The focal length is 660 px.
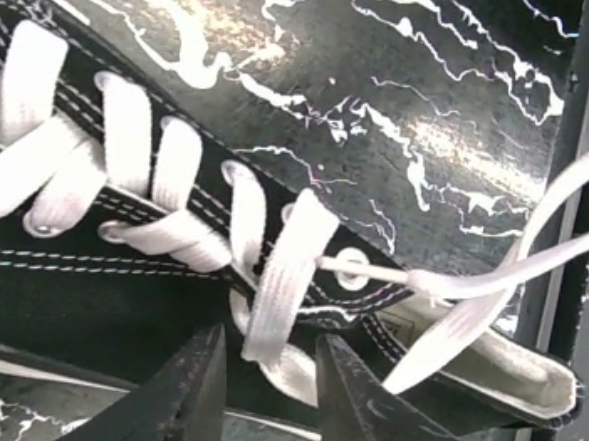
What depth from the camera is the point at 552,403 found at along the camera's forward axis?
19.4 cm

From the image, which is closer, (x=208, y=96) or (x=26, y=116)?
(x=26, y=116)

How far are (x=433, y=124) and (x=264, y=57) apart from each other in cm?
8.1

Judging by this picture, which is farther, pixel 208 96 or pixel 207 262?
pixel 208 96

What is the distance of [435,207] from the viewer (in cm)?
26.7

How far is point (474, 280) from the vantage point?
0.15 metres

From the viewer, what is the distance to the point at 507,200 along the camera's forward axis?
29.2cm

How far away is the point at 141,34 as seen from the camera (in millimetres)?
201

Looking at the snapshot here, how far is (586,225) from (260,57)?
0.20 metres

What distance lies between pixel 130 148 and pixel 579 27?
26.4 centimetres

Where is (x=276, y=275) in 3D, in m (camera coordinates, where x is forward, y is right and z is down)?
(0.138, -0.004, 0.012)

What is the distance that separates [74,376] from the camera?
0.533 ft

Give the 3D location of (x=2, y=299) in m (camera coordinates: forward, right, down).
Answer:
(0.147, -0.067, 0.018)

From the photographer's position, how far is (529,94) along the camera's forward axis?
30.1cm

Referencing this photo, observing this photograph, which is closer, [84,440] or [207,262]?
[84,440]

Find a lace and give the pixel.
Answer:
(554, 200)

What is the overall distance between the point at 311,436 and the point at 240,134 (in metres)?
0.11

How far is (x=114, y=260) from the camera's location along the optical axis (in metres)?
0.16
